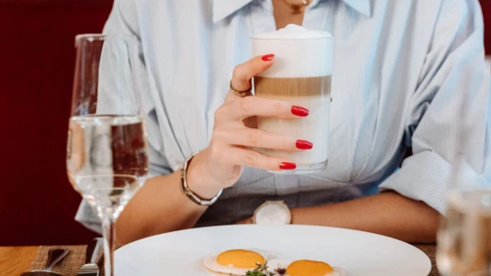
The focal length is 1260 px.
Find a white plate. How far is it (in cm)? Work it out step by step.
Position in the image: (286, 242)
Edges: (116, 259), (429, 264)
Size in the image = √((429 − 116)² + (264 − 259)²) = 313 px
Actual size ≈ 29.5 cm
Distance from the camera = focal length × actual size ÷ size in the image = 1260 × 29.5 ÷ 313 = 118.8 cm
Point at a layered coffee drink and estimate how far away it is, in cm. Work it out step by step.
Position in the image: (298, 89)
Edges: (291, 25), (307, 171)
Size in the image = √((307 − 291)² + (171 − 25)²) = 147 px
Actual size ≈ 13.4 cm
Distance from the camera = focal length × actual size ÷ size in the image = 1260 × 13.4 ÷ 147 = 114.9 cm
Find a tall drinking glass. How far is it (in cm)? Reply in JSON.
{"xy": [106, 139], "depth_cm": 98.4}
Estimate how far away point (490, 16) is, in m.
1.77
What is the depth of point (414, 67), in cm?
149.9
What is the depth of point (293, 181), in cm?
149.1
